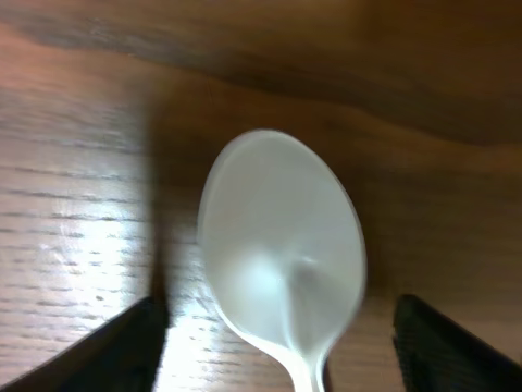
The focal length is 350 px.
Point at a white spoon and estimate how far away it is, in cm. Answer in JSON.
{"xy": [280, 229], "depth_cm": 8.7}
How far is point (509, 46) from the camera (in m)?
0.082
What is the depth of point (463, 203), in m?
0.094
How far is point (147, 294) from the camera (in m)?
0.097
